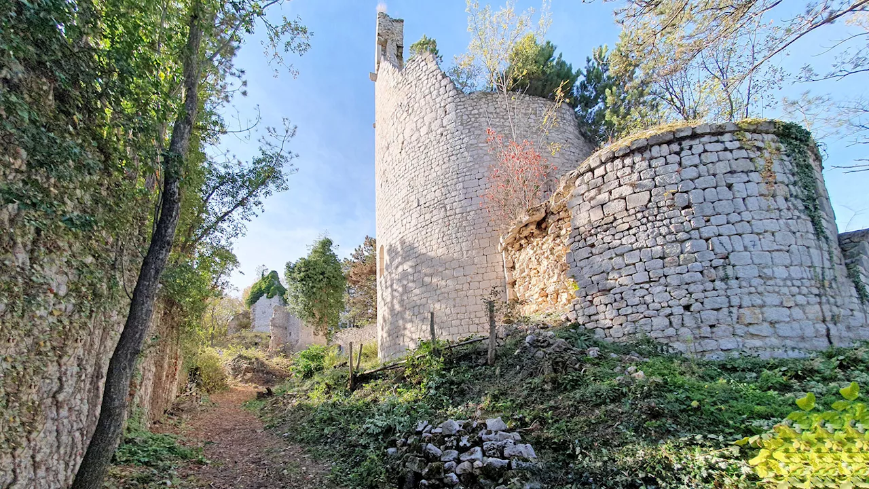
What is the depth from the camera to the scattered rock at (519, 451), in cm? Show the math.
Edges: (503, 450), (534, 452)
Physical span across the view ≈ 29.8 cm
Apparent span = √((534 − 503)² + (452 − 450)²) = 31 px
Focal length ≈ 420 px
Depth = focal length × physical span / apparent span = 420 × 29.8 / 31 = 403.7 cm
